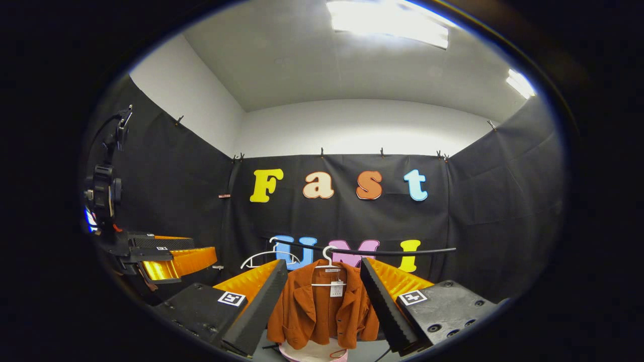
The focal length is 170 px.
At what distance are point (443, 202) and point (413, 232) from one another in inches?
15.02

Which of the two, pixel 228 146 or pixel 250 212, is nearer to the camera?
pixel 250 212

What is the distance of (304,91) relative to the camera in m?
1.902

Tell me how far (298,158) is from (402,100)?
6.654 feet

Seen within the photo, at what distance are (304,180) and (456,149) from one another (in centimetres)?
201.2

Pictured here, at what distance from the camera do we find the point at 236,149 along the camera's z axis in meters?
1.859

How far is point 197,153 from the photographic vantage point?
885 mm

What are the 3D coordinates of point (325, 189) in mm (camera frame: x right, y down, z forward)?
(18, 38, 1157)

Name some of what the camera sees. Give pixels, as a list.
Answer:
- black rail [382, 251]
- rust-orange jacket [322, 311]
- white hanger [328, 259]

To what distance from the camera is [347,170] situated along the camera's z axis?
47.13 inches

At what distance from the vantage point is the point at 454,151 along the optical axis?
1515 mm

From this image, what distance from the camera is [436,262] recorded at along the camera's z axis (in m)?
0.832

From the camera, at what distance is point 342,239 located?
1.011 meters

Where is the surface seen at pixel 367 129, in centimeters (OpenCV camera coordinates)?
(52.9, -75.1, 175.9)

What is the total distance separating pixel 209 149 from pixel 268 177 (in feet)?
1.902

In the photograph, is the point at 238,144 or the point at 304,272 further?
the point at 238,144

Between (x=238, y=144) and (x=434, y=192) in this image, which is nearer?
(x=434, y=192)

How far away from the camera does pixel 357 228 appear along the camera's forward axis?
40.50 inches
